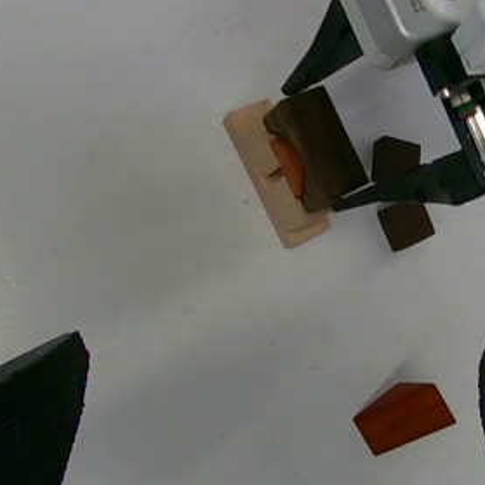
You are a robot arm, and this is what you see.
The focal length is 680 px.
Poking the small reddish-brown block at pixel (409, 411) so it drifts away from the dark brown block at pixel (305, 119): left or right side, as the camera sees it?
Left.

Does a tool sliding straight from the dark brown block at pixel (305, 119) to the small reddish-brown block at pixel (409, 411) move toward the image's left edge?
No.

